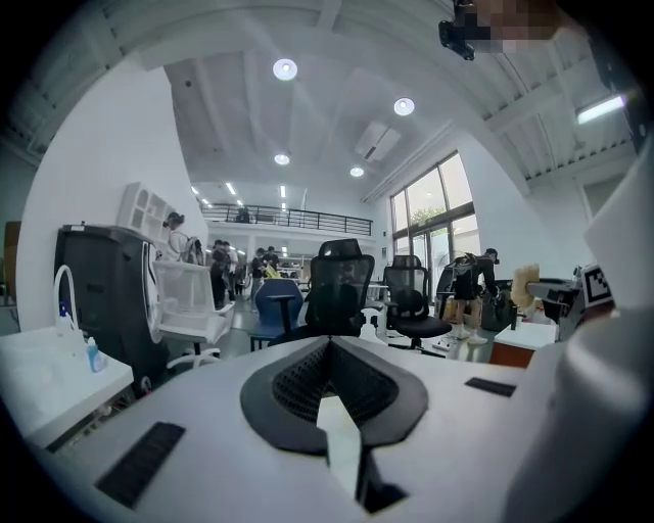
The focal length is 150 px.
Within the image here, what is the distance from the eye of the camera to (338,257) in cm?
121.4

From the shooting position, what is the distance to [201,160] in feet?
14.239

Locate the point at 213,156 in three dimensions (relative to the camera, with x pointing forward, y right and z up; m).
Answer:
(4.337, -4.329, 3.912)

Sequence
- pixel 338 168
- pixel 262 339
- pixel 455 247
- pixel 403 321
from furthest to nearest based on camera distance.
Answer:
pixel 338 168 → pixel 455 247 → pixel 403 321 → pixel 262 339

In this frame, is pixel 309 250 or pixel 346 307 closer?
pixel 346 307

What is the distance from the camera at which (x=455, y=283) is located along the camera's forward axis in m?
1.680

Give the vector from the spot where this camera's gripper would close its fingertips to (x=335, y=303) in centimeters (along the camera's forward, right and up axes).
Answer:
(101.9, 4.4, -26.8)

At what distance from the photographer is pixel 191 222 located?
267.3 centimetres

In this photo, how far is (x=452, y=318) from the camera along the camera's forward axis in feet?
8.621

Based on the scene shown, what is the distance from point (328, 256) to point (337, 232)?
16.974 ft

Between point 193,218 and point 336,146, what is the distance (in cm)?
478.6

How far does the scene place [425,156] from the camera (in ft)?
12.226

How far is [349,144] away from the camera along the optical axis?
174.98 inches

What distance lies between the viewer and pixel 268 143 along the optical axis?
14.398 ft

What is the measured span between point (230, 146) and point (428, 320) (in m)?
6.998

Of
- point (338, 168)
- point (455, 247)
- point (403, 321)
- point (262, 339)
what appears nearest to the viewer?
point (262, 339)

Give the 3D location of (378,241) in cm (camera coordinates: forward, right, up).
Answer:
(636.8, 211.6, 82.7)

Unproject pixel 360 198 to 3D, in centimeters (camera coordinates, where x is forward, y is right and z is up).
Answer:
(682.1, 145.9, 290.1)

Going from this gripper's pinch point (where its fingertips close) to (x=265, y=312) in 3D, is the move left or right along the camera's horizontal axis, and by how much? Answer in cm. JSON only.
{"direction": "left", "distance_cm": 57.0}

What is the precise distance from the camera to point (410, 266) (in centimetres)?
166.0

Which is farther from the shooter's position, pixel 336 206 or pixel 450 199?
pixel 336 206

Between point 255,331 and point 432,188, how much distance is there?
5705 mm

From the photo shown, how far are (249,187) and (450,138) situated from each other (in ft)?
23.336

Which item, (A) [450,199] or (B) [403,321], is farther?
(A) [450,199]

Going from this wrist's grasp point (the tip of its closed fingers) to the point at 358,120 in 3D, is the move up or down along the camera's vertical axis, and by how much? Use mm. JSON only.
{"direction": "up", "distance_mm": 4160}

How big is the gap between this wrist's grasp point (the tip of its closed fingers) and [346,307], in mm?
1043

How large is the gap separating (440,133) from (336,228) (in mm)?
4886
